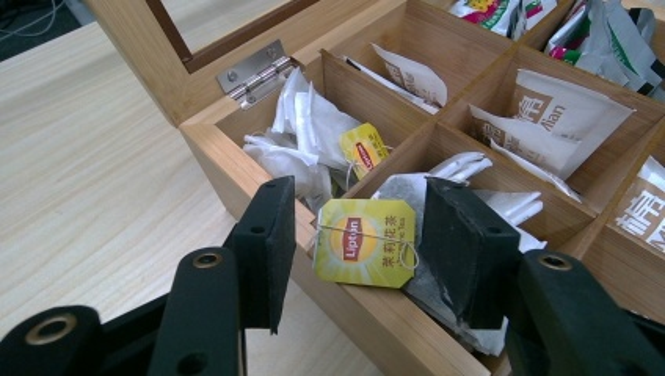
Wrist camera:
> Assuming the axes x right, y down, z forward, what is the location of the yellow Lipton tea bag packet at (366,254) in centimeters relative to the camera?
(1.1, 2.1, 10.9)
> Where would the yellow Lipton tag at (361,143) be in the camera's coordinate system (x right, y down, z forward)? Give x, y, z in centimeters.
(1.3, -2.1, 15.8)
